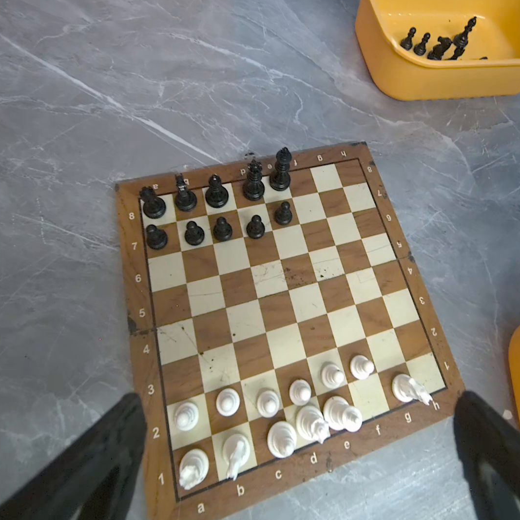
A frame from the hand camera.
**please estimate depth for the board at column 290, row 293
Roughly is fine. Tell me briefly.**
27 cm from the camera.

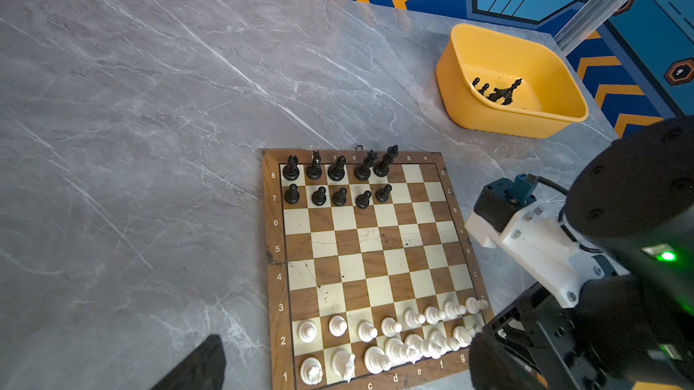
**please estimate depth for the board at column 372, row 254
Roughly is fine. Tell me briefly.**
28 cm from the camera.

